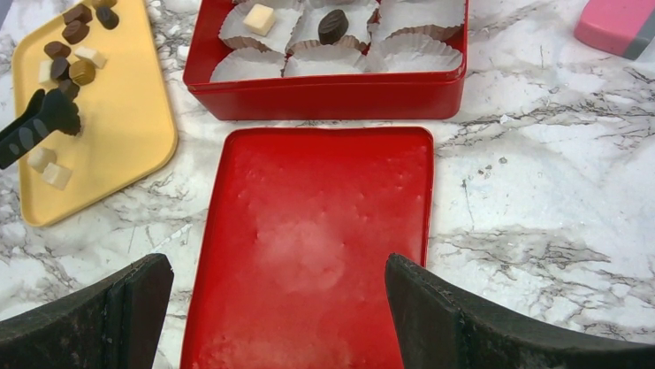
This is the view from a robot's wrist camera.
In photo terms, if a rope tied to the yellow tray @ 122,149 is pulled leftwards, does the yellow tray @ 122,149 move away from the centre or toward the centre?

Away from the centre.

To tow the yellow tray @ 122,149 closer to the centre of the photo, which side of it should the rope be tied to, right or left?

Right.

